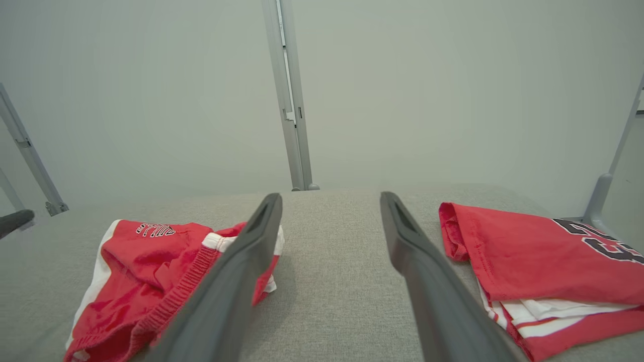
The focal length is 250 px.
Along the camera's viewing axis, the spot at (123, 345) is 21.6 centimeters out.
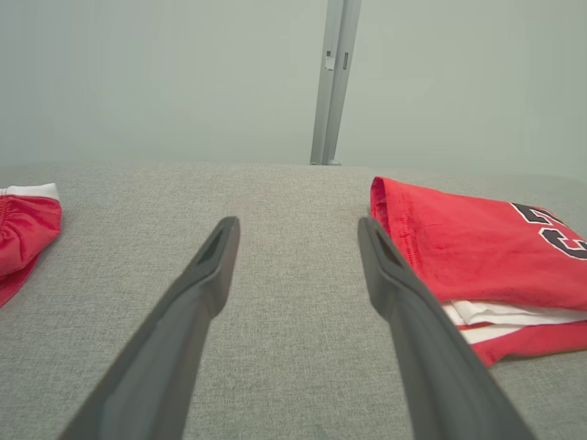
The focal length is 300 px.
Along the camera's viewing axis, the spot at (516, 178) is 50.1 centimeters out.
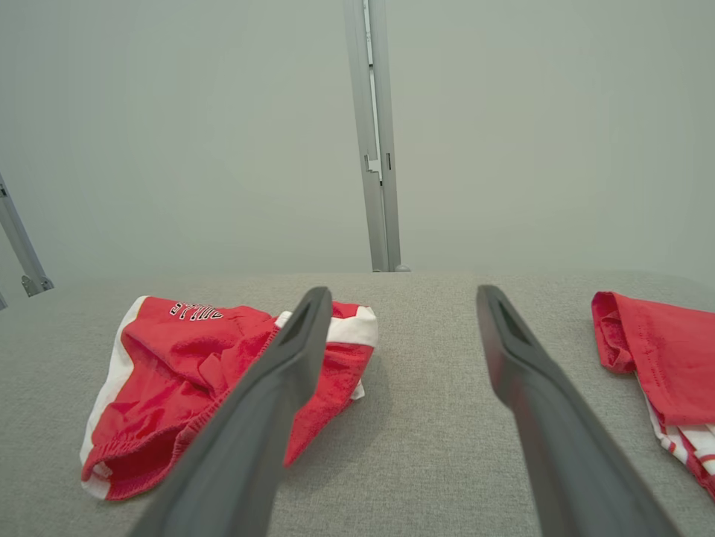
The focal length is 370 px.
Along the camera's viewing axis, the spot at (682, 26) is 57.2 centimeters out.
